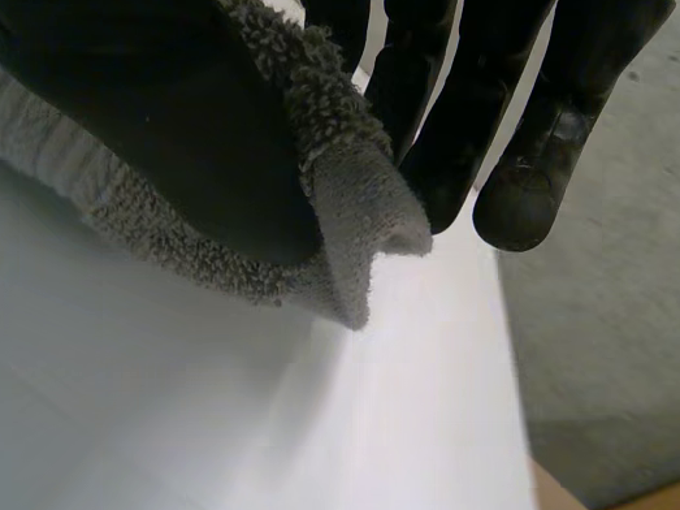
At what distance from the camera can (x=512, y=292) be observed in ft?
2.29

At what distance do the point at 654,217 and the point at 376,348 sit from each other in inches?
20.89

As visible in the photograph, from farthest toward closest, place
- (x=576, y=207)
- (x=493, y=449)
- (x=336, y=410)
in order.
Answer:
(x=576, y=207) > (x=493, y=449) > (x=336, y=410)

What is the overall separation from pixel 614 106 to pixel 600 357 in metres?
0.35

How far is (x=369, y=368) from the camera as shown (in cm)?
22.3

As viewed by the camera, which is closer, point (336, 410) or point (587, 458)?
point (336, 410)

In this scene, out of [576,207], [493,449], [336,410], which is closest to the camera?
[336,410]

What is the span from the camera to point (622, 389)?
2.411 feet

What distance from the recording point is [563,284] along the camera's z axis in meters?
0.68

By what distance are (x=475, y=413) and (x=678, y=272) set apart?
1.653 ft

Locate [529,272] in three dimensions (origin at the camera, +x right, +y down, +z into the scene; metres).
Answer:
(0.253, 0.023, 0.678)

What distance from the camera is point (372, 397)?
214 mm

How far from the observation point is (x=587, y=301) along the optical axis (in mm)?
681

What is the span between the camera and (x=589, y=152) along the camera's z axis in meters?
0.59

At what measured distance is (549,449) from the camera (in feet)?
2.70

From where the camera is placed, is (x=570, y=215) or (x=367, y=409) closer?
(x=367, y=409)

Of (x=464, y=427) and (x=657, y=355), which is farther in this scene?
(x=657, y=355)

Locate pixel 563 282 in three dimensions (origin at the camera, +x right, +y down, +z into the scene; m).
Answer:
(0.298, 0.037, 0.676)

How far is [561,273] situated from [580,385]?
0.20 m

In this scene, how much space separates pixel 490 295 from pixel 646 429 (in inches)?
20.84

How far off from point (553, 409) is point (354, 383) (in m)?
0.68

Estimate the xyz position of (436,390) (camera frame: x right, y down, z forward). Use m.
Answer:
(0.049, 0.068, 0.258)

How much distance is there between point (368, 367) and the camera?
0.733 ft
